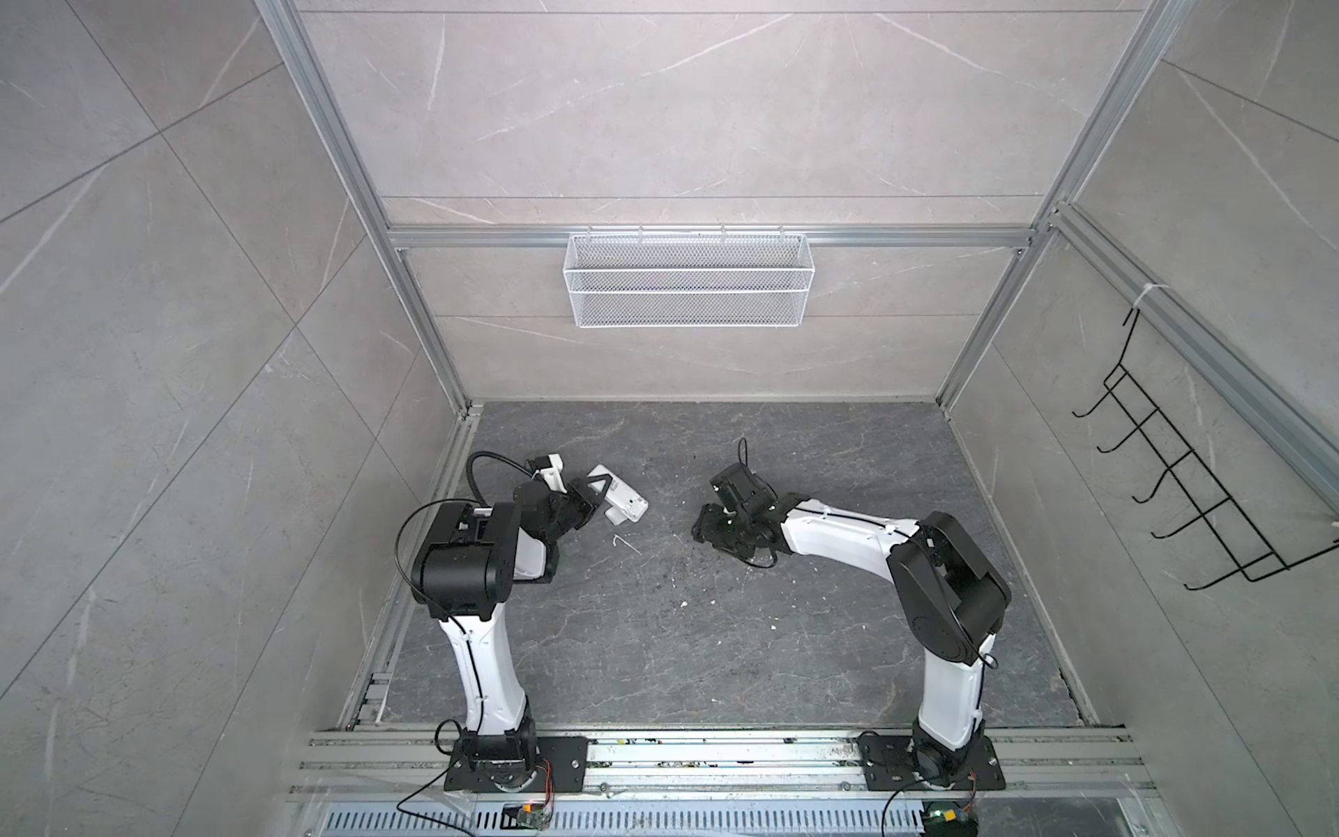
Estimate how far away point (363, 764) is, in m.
0.76
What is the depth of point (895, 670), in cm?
84.5
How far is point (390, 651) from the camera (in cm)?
87.7
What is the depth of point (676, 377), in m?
1.20
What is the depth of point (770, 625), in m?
0.89
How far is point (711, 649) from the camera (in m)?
0.86
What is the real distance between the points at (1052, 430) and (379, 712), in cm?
126.2
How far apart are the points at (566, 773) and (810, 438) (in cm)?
79.6
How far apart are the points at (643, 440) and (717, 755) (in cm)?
63.6
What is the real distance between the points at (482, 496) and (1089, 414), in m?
1.00
